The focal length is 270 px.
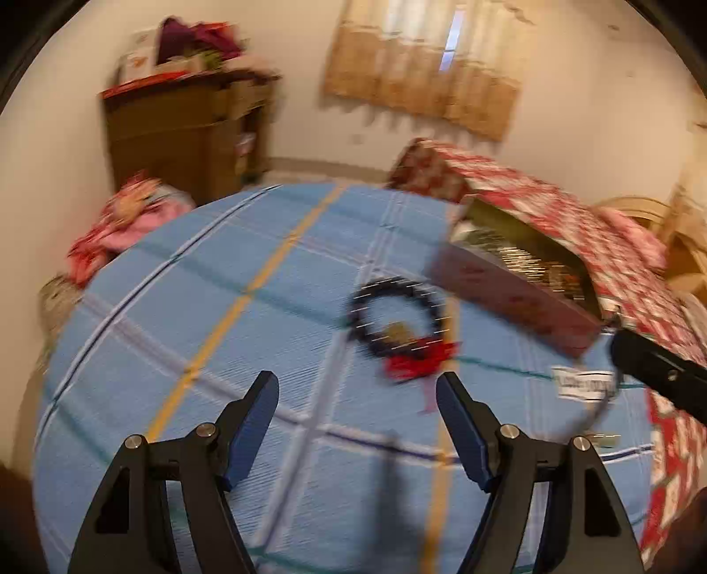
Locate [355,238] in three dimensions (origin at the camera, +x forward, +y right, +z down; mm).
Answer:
(276, -1, -68)

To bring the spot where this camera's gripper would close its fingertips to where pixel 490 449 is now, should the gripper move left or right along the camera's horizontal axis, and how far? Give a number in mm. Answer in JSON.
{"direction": "right", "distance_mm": 41}

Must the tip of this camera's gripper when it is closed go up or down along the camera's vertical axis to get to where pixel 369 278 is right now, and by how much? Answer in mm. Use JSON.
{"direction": "up", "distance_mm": 58}

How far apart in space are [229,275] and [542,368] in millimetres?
283

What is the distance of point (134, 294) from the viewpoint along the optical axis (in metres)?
0.160

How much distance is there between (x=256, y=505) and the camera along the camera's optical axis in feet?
0.318

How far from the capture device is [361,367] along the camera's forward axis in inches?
6.87

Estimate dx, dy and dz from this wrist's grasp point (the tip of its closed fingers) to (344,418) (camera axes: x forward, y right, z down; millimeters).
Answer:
(16, -7, 30)

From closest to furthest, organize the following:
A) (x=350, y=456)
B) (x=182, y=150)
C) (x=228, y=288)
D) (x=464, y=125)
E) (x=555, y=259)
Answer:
(x=350, y=456)
(x=228, y=288)
(x=555, y=259)
(x=182, y=150)
(x=464, y=125)

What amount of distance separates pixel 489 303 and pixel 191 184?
3.746 ft

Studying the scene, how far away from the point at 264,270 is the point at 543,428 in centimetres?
25.9

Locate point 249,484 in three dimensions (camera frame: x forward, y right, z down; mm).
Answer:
(104, -52, 88)

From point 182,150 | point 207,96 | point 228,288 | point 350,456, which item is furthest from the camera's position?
point 182,150

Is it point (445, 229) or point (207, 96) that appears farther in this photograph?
point (207, 96)

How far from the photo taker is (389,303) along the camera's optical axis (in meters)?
0.223

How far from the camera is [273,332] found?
17.8 centimetres

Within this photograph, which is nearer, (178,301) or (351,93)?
(178,301)

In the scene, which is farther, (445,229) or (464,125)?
(464,125)

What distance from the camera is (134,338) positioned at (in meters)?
0.137

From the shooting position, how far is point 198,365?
0.143 meters

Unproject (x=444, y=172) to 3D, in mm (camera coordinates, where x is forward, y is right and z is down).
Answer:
(812, 300, -450)

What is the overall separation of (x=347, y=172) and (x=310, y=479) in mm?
2237

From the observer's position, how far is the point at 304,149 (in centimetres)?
187.4

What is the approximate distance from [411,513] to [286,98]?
2.245 m

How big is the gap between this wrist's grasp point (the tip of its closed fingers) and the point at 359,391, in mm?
36

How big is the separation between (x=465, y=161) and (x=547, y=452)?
1066 mm

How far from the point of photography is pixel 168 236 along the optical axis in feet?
0.704
